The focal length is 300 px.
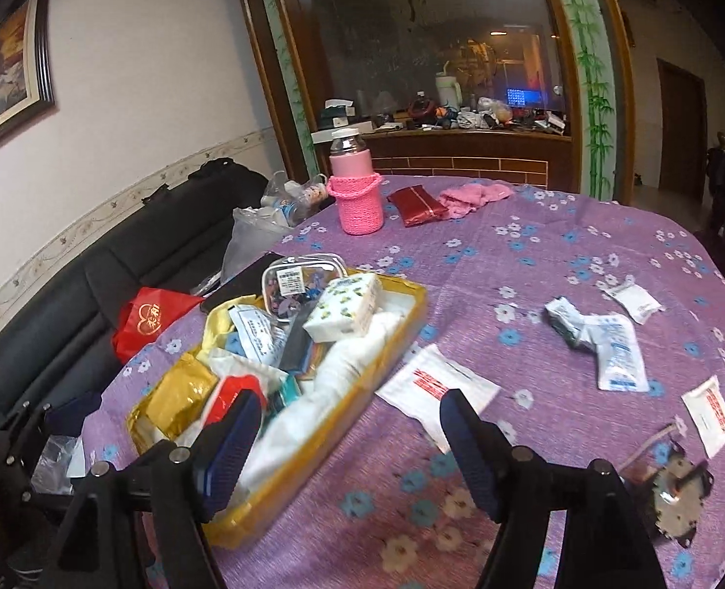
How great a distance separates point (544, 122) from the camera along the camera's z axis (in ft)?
2.92

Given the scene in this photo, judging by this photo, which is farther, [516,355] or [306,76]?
[306,76]

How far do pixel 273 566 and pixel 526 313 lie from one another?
33.1 cm

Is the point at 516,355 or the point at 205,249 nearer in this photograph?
the point at 516,355

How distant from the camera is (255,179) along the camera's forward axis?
1.42 m

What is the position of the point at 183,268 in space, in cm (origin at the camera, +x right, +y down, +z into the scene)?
(-73.6, -11.6, 108.5)

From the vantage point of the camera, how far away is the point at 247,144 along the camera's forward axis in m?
1.58

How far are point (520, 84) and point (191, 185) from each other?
5.038ft

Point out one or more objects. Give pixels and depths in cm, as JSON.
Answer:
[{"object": "gold packet", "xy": [181, 399], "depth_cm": 19.9}, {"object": "yellow tray", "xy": [408, 325], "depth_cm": 27.0}, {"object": "patterned tissue pack", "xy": [345, 311], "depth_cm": 25.2}, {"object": "knitted sleeve", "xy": [355, 198], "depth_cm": 48.5}, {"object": "rolled white cloth", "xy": [352, 365], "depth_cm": 23.8}]

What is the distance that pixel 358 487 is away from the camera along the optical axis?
0.601ft

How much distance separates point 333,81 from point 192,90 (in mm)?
774

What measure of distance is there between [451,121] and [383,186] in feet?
2.12

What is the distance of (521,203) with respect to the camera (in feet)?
1.73

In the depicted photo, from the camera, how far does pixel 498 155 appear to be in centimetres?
101.9

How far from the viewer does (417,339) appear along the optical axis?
29.7 cm

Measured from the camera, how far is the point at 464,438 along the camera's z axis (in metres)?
0.09

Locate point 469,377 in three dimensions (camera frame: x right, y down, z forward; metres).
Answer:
(0.094, 0.071, 0.244)

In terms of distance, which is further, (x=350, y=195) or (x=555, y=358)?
(x=350, y=195)
